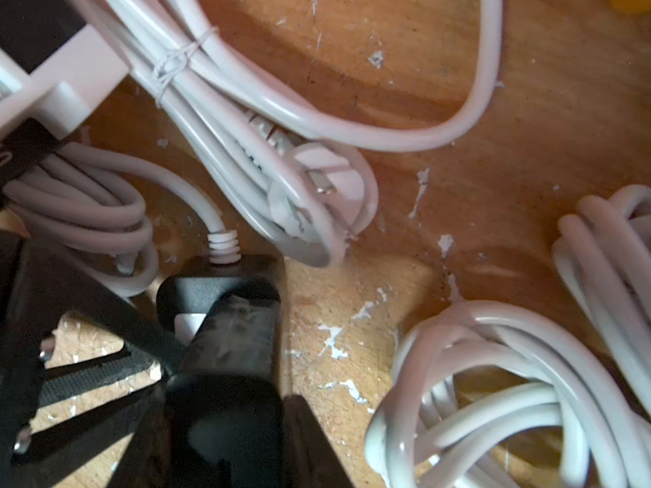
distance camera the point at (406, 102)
6.9 in
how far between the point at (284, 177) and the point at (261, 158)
0.4 in
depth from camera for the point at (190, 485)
3.1 in
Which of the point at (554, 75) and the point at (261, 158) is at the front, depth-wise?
the point at (261, 158)
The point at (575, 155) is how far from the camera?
7.5 in
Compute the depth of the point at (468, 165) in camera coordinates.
7.2 in
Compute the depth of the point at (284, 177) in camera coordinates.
5.2 in
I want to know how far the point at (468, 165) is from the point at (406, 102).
1.4 in
